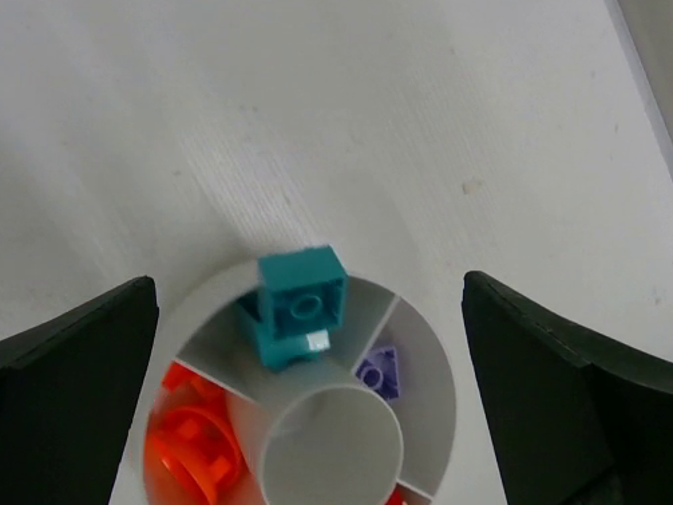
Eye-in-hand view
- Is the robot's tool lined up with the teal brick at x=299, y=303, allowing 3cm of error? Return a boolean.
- False
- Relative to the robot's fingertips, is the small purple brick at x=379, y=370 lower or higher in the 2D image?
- The small purple brick at x=379, y=370 is lower in the 2D image.
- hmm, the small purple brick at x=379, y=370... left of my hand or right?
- Right.
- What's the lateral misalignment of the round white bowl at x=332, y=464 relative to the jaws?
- Probably 0.7cm right.
